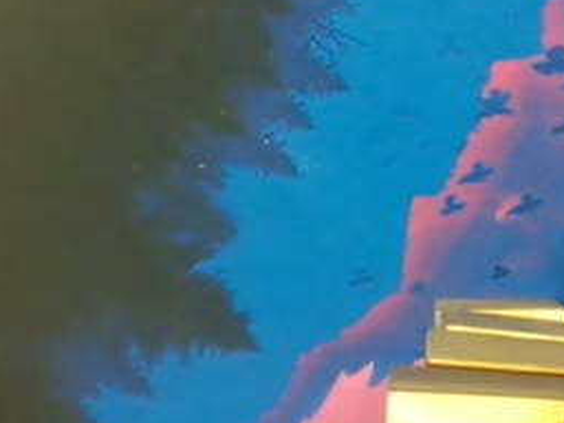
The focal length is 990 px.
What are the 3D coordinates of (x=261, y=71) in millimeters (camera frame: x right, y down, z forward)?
(-10, -69, 494)

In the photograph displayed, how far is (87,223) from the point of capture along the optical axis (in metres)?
0.504

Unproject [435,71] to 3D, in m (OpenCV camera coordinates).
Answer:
(0.075, -0.068, 0.484)

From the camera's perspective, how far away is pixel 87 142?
0.504 m

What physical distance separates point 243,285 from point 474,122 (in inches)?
5.49

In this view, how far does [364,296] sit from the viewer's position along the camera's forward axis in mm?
488

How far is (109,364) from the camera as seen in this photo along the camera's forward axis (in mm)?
502

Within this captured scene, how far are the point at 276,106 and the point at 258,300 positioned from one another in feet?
0.315

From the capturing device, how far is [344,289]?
0.489 meters

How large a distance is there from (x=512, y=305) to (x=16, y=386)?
0.817ft

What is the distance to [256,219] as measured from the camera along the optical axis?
49.4 cm

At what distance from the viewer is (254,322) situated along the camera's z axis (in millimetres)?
494

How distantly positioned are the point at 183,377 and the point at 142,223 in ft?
0.260

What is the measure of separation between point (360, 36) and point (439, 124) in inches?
2.29

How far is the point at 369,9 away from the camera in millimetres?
487

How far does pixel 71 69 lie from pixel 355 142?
14.5 centimetres

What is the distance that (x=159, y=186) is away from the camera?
499 mm

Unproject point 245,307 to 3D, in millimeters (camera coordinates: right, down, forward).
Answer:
(-18, 48, 494)
